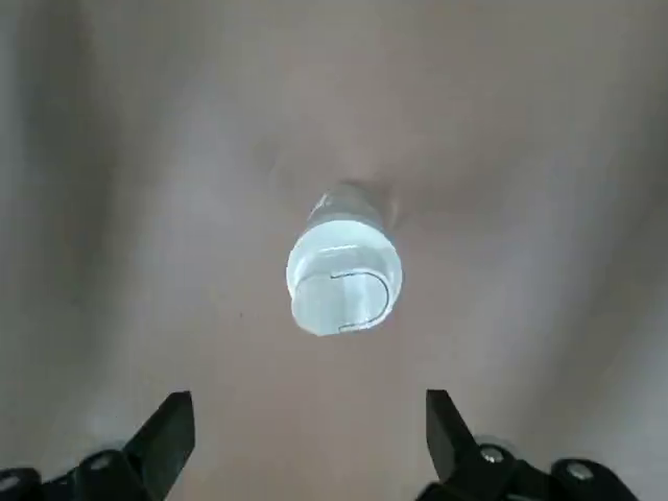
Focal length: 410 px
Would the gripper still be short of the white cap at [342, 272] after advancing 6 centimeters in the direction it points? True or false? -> False
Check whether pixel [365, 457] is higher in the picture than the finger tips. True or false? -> False
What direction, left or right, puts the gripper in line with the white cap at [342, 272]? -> Right!
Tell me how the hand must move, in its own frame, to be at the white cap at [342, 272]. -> Right: 1.2 centimeters / up: 4.3 centimeters / forward: 2.7 centimeters
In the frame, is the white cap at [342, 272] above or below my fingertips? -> Above
